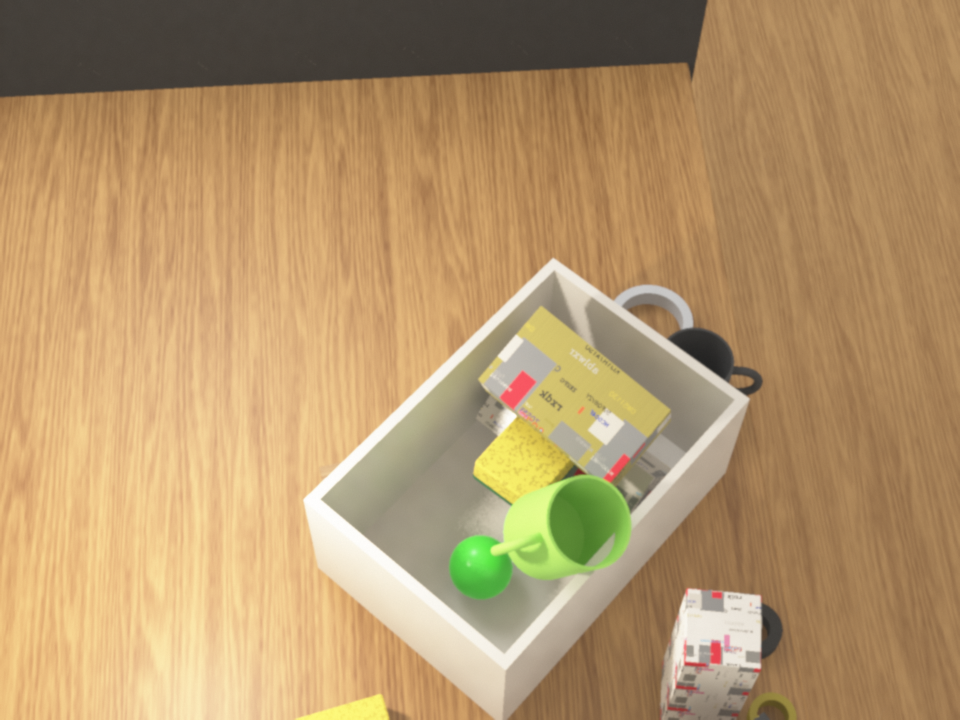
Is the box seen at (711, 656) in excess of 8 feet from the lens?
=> No
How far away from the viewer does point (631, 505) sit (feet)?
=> 5 feet
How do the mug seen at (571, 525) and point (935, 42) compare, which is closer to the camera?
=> The mug seen at (571, 525)
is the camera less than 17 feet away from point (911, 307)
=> Yes
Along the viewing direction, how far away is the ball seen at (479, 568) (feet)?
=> 5 feet
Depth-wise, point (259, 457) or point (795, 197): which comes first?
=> Point (259, 457)
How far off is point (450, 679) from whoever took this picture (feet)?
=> 5 feet
